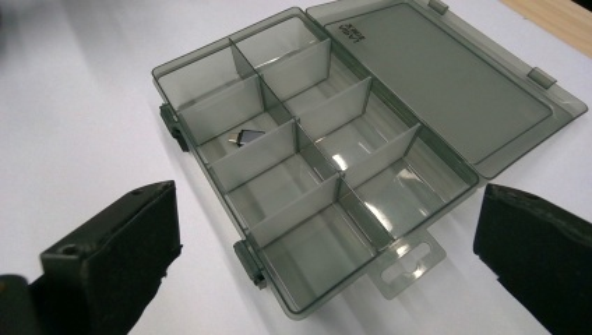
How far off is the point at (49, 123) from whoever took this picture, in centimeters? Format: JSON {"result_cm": 25.8}
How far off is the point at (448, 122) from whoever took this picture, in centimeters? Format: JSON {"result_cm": 23.7}
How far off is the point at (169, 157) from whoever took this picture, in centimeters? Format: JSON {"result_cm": 23.7}
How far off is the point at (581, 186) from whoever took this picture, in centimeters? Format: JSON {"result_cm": 21.1}
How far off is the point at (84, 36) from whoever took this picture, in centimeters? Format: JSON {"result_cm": 31.0}
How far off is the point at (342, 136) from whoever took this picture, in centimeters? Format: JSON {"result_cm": 23.8}
